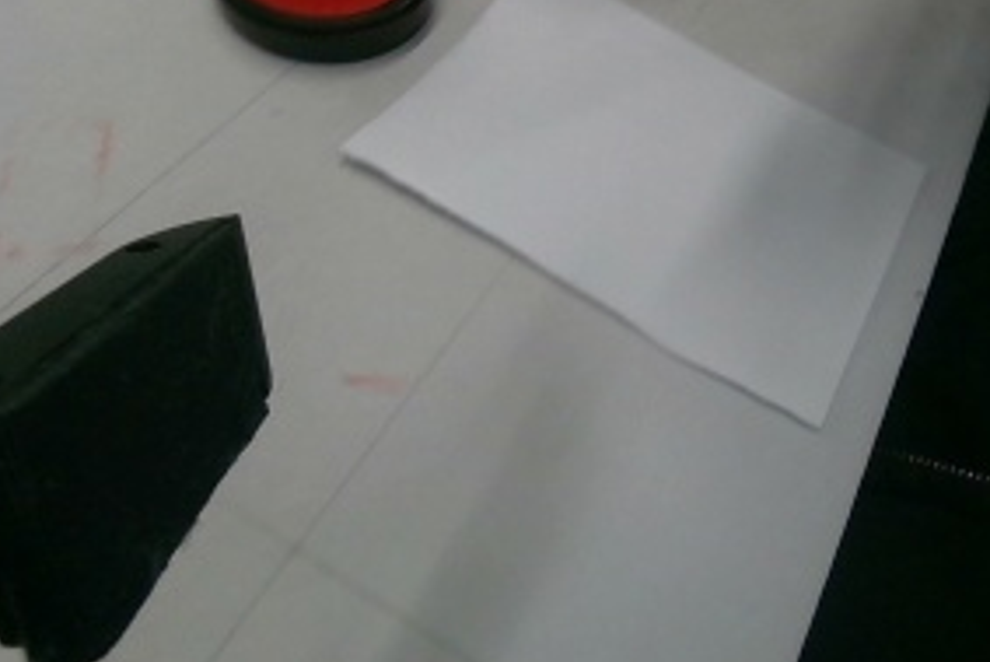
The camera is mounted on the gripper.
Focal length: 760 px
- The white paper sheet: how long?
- about 14.9 centimetres
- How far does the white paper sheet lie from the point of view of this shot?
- about 23.1 centimetres
